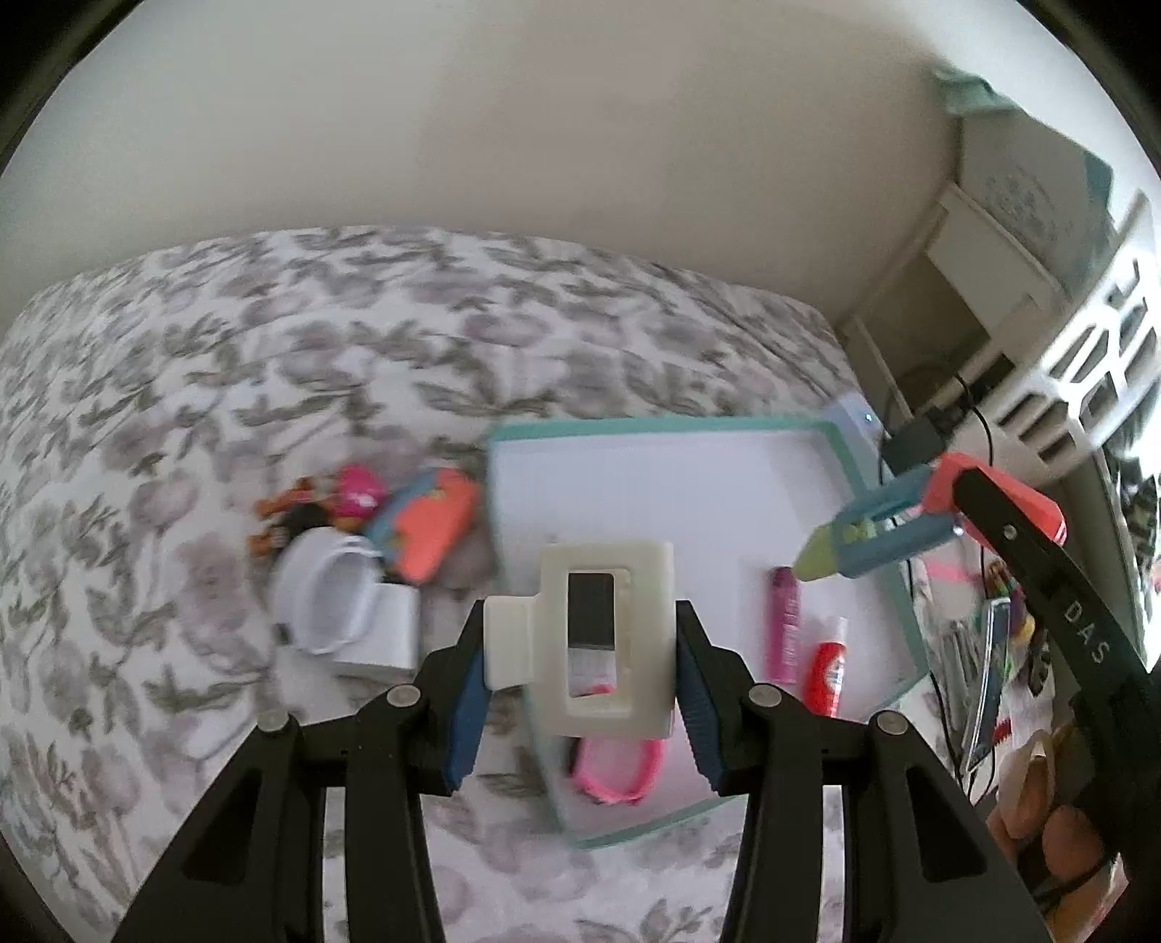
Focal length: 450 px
Does the white cube adapter seen at (526, 629) stretch wider than 100mm? Format: JSON
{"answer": false}
Distance of the white cube adapter seen at (526, 629) from the lens? Report lengths in mm. Format: JSON
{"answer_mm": 106}
Distance from the white cube adapter seen at (526, 629) to the floral bedcover seen at (284, 365)? Report lengths in mm. Format: JSON
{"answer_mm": 296}
